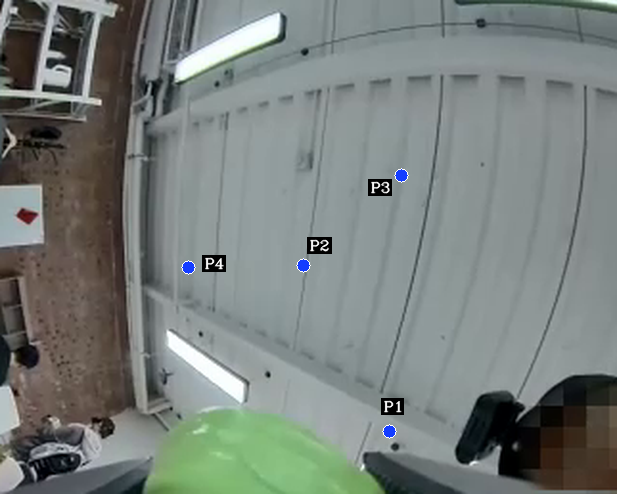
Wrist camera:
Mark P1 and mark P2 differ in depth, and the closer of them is mark P1.
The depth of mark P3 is 1.68 m.
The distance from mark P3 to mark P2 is 0.86 m.
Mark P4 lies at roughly 2.96 m from the camera.
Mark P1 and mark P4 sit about 2.48 m from each other.
